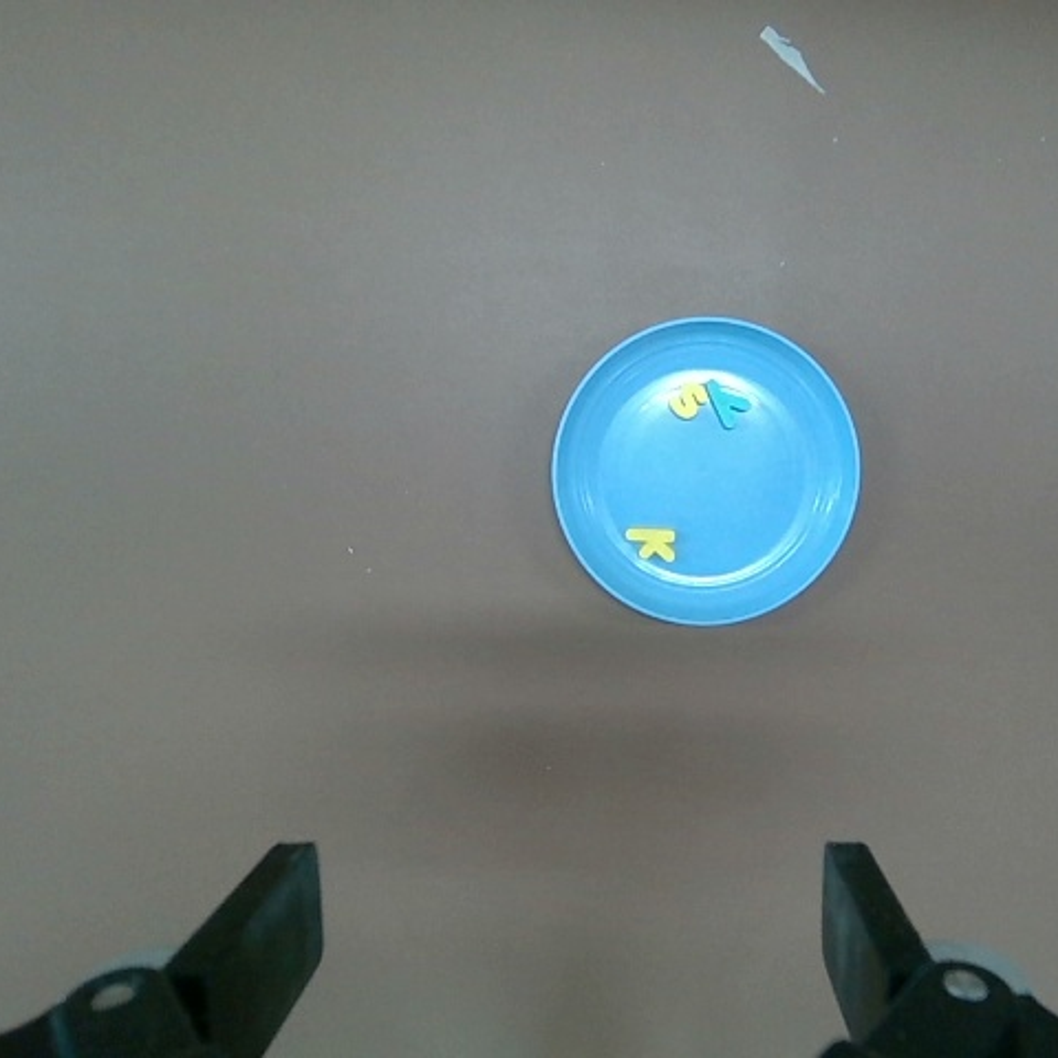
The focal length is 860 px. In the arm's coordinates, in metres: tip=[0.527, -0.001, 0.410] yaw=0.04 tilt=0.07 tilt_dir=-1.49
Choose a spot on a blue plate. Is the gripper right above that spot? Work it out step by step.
Blue plate: pixel (706, 457)
Spot straight below the gripper: (611, 539)
Gap right in the image ~ 0.063 m
Gap up in the image ~ 0.052 m
Image right, in the arm's axes = (cos(yaw), sin(yaw)) = (cos(0.04), sin(0.04)) = (0.999, 0.040)
Image up, in the arm's axes = (-sin(yaw), cos(yaw)) = (-0.040, 0.999)
Move = gap right * image right + gap up * image up = 0.063 * (0.999, 0.040) + 0.052 * (-0.040, 0.999) = (0.061, 0.054) m
New position = tip + move = (0.527, -0.001) + (0.061, 0.054) = (0.588, 0.053) m
Distance to move = sqrt(0.061**2 + 0.054**2) = 0.081 m
Lined up (within 0.02 m)? 0.081 >= 0.02, so no
